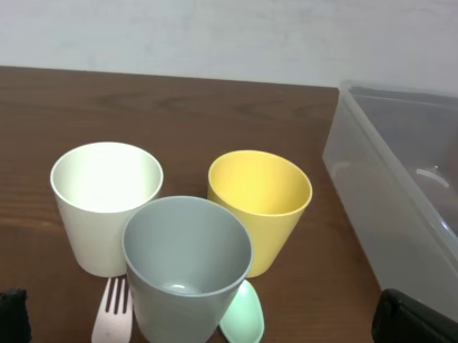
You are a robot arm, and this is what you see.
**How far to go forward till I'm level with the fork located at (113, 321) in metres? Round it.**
Approx. 0.11 meters.

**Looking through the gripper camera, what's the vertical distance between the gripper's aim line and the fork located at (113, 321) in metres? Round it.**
Down by 0.13 meters.

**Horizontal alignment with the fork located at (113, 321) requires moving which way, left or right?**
Left.

